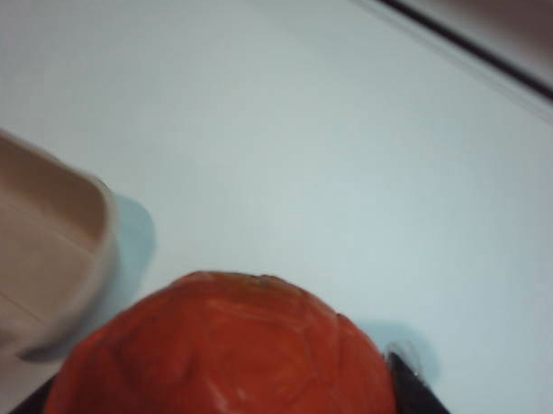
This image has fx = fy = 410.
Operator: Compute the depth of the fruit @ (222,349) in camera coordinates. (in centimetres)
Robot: 6.8 centimetres
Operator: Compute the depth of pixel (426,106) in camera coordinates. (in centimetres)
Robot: 30.6 centimetres
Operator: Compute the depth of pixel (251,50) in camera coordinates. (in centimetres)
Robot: 35.2 centimetres
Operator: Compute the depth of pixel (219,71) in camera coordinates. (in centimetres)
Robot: 34.3 centimetres
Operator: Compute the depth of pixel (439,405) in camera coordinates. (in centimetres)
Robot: 8.1 centimetres
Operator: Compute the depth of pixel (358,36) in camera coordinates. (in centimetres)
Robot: 34.9 centimetres
